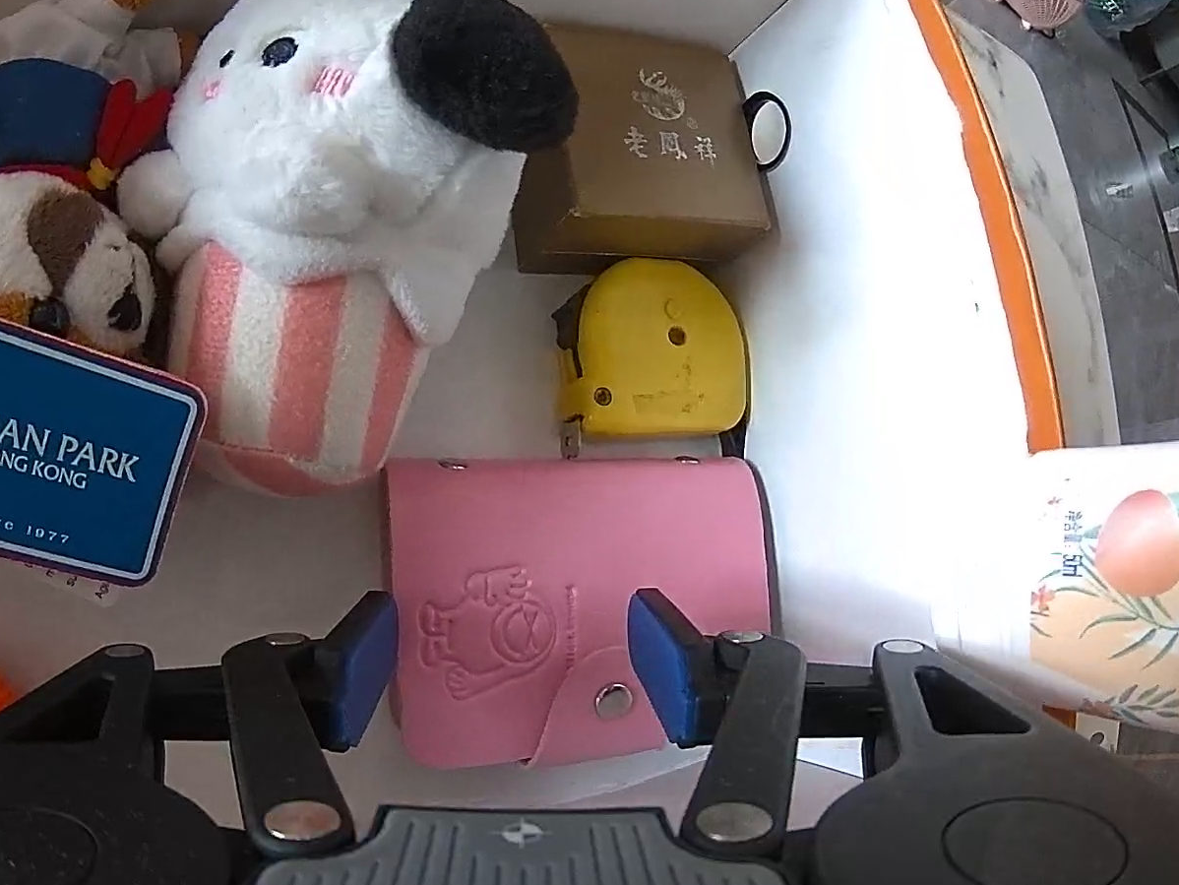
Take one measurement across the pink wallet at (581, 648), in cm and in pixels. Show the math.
Real size ≈ 7.5 cm
Opposite edges: (575, 460), (586, 759)
Size in the image = √((586 − 575)² + (759 − 460)²) = 299 px
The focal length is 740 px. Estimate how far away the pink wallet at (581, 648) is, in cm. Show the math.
Distance from the camera = focal length × real size / size in the image = 740 × 7.5 / 299 = 18.6 cm
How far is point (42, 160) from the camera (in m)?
0.114
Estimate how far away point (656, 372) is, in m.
0.191
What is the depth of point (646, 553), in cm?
18.4
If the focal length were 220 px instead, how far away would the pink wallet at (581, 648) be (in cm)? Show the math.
Distance from the camera = focal length × real size / size in the image = 220 × 7.5 / 299 = 5.5 cm
